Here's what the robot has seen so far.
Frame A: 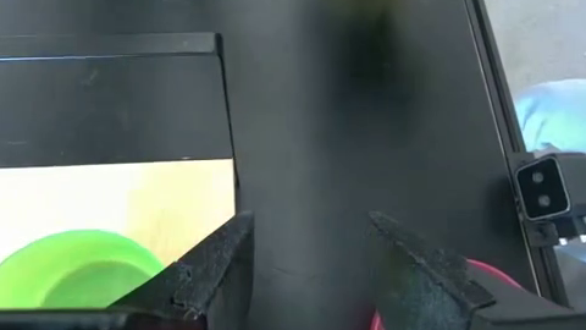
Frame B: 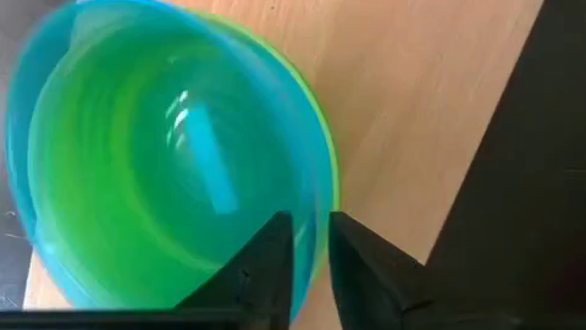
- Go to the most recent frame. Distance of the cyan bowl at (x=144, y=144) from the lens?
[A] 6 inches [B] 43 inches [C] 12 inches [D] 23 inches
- [A] 6 inches
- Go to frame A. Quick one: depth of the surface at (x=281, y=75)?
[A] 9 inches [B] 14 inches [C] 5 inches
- [B] 14 inches
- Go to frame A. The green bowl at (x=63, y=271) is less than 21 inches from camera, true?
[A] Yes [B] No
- [A] Yes
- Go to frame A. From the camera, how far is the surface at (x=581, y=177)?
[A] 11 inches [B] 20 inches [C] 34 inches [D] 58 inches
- [A] 11 inches
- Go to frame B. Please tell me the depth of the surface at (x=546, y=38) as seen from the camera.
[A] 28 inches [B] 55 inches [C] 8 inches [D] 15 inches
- [C] 8 inches
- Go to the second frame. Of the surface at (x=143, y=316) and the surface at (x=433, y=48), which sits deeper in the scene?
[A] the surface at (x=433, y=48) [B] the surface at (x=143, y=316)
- [A] the surface at (x=433, y=48)
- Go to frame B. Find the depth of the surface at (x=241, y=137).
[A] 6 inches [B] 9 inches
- [A] 6 inches
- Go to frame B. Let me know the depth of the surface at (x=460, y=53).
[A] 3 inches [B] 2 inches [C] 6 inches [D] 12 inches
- [C] 6 inches
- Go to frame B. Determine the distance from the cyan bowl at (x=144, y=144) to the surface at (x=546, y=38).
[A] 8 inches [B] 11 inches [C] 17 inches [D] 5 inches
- [A] 8 inches
